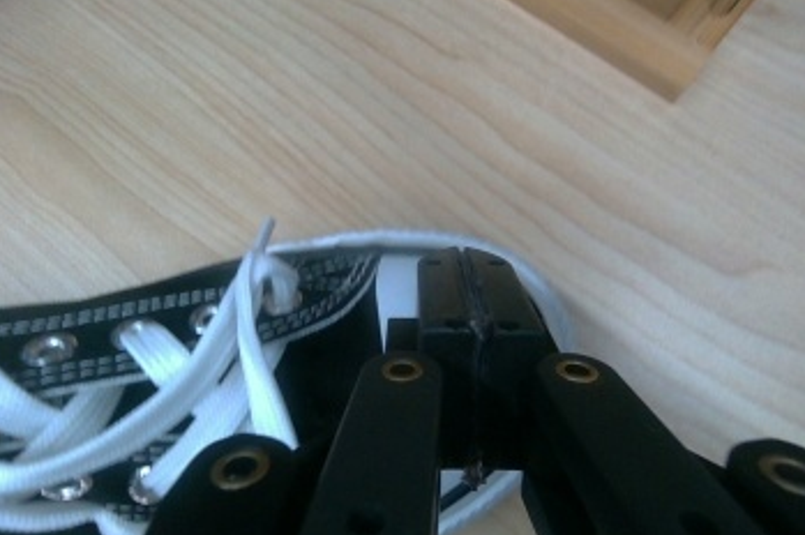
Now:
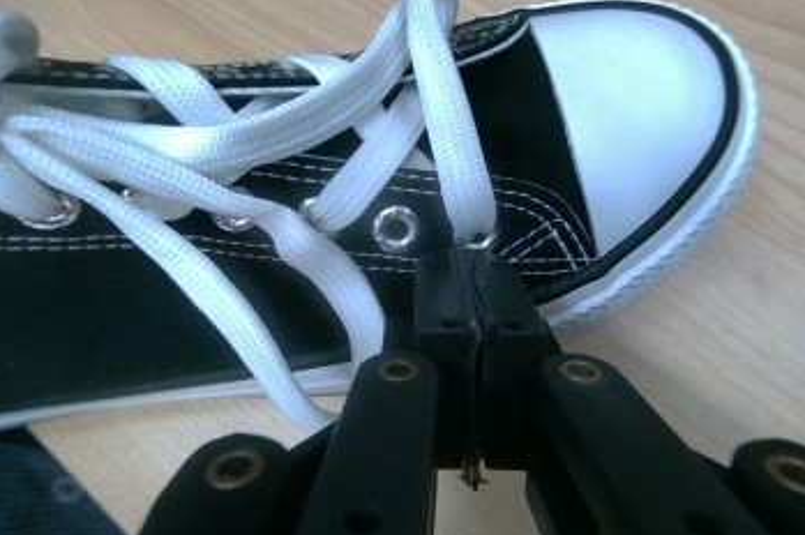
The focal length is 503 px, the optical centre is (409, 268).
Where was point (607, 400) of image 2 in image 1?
on the gripper
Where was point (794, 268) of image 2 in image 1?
hidden
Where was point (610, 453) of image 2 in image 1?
on the gripper
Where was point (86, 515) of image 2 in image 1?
out of view
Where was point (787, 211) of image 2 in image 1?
hidden
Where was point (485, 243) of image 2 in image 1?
hidden
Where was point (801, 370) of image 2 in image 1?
out of view
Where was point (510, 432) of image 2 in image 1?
on the gripper
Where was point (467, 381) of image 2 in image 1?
on the gripper
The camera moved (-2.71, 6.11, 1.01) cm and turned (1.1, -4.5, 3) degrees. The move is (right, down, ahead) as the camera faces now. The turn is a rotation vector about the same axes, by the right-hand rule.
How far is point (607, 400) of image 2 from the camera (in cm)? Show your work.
Same point in image 1: it moves with the camera, so can't triangulate
Depth ~ 6.6 cm
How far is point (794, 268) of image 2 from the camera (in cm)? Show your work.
Same point in image 1: hidden, so can't triangulate
Depth ~ 13.8 cm
